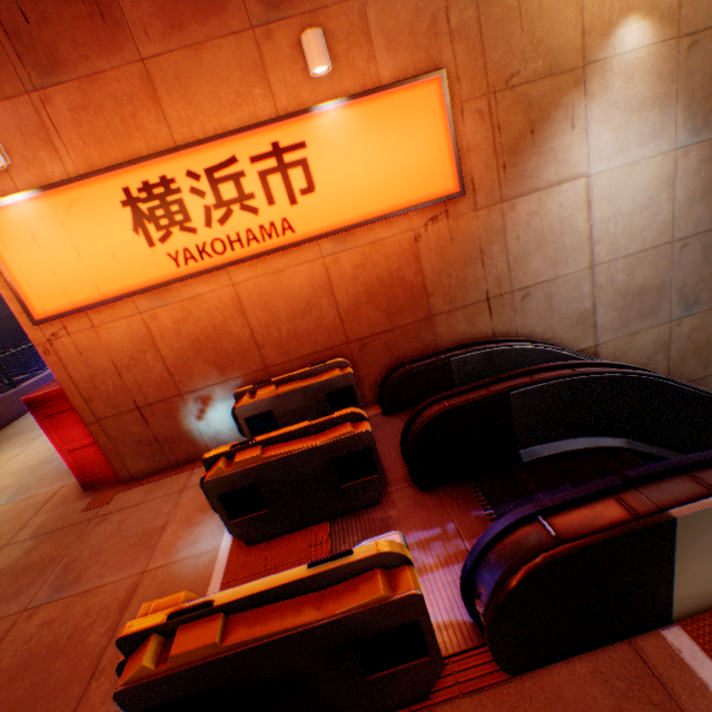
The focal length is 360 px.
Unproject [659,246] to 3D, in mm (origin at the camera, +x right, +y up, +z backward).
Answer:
(5385, 1947, -6324)

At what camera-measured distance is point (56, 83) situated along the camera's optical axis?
4.59 m

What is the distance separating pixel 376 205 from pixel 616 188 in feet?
13.4

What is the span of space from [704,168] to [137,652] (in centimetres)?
957

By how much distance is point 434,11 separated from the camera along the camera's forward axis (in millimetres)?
4832

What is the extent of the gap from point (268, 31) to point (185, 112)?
5.00 ft

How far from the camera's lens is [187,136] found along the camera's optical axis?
4945 mm

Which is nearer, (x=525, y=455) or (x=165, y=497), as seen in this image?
(x=525, y=455)

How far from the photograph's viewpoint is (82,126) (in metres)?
4.77

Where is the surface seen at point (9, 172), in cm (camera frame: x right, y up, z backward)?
(-470, 248, -483)

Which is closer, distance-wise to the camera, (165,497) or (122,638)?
(122,638)

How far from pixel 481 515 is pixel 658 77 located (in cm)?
700

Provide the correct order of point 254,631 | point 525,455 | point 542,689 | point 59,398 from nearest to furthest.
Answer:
point 254,631 → point 542,689 → point 525,455 → point 59,398

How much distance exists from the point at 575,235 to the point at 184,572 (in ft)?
25.1

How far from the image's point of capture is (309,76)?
193 inches

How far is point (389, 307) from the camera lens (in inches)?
240

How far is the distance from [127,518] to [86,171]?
5114 millimetres

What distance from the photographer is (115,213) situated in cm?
497

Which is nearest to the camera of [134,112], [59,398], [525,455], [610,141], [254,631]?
[254,631]

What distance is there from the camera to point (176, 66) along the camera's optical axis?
4684 millimetres

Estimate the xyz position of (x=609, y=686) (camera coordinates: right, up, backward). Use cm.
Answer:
(166, -216, -233)

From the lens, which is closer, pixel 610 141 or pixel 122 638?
pixel 122 638

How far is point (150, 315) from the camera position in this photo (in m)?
5.65
